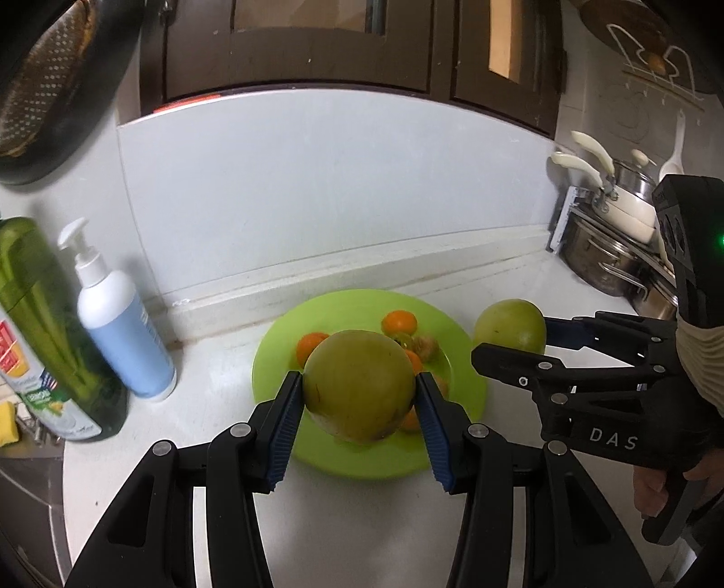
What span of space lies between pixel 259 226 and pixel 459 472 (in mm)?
268

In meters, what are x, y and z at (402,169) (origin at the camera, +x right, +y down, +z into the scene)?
(0.051, -0.158, 0.291)

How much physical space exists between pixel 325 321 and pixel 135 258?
218mm

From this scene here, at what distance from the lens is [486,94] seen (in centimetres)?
32.1

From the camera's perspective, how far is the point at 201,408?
21.9 cm

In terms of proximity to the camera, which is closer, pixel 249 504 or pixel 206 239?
pixel 249 504

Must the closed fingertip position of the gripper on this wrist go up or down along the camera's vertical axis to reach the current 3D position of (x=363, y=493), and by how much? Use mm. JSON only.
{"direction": "down", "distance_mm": 105}

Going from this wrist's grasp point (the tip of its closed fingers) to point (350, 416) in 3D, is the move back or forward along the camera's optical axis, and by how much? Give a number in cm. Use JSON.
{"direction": "back", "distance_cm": 3.5}

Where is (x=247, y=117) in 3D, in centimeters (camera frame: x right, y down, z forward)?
(-9.8, -16.6, 18.8)

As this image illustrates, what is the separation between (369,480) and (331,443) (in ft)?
0.137

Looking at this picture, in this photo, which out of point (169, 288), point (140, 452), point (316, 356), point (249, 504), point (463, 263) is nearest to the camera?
point (249, 504)

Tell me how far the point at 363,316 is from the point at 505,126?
0.346 meters

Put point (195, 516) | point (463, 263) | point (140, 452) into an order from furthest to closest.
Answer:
point (463, 263) → point (140, 452) → point (195, 516)

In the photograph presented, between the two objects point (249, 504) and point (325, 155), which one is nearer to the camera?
point (249, 504)

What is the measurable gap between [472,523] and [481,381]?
0.216m

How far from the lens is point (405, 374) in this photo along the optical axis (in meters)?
0.104

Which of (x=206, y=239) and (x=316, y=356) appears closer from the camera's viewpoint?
(x=316, y=356)

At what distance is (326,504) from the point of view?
0.546 ft

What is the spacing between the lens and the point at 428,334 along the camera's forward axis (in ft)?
0.885

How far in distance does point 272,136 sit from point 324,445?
10.48 inches

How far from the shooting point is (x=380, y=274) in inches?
13.89

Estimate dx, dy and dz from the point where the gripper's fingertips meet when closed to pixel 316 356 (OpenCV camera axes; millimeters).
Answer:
(-17, -15, -23)

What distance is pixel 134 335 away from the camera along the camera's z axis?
170 millimetres

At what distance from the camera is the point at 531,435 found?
0.677 ft

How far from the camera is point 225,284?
0.279 meters

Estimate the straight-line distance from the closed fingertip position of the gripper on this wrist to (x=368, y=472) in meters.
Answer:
0.094

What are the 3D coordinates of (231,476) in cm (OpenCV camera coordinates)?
(-3.2, 4.2, 5.5)
